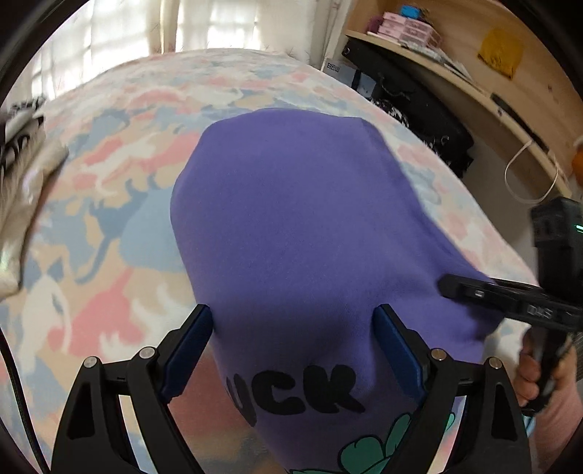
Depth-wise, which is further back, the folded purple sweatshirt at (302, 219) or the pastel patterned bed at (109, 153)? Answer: The pastel patterned bed.
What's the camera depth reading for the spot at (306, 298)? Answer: 3.8 in.
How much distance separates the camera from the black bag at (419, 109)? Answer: 26.4 in.
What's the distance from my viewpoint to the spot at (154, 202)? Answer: 9.0 in.
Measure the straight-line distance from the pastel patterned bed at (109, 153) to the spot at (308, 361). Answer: 15.4 in.
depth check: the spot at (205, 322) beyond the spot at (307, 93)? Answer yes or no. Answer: No.
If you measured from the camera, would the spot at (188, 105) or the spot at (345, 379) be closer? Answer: The spot at (345, 379).
